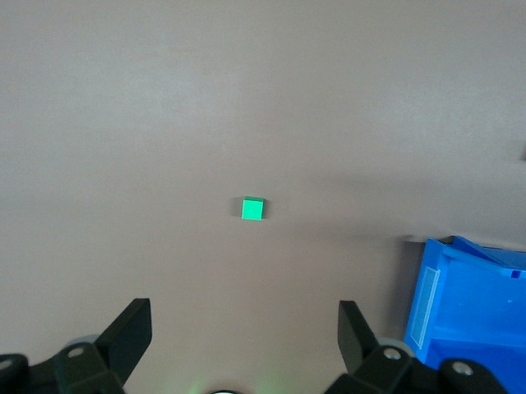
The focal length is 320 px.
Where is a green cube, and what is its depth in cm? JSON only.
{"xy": [252, 208], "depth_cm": 56.3}
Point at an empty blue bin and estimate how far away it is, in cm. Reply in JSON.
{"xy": [476, 304], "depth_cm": 61.7}
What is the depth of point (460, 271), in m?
0.603
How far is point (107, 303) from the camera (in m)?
0.637
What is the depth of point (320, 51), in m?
0.540
